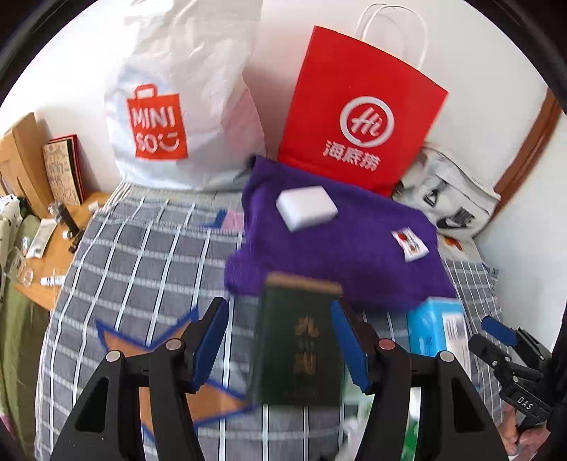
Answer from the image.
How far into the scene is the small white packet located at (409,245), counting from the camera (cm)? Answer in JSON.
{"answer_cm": 34.9}

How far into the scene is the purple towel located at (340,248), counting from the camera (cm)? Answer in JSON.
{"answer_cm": 31.3}

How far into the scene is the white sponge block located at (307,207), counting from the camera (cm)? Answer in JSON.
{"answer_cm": 29.8}

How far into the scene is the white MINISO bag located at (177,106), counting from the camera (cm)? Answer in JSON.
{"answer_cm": 17.5}

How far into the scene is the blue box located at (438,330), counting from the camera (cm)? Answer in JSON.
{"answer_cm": 20.7}

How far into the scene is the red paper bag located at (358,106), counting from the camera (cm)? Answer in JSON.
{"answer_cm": 24.9}

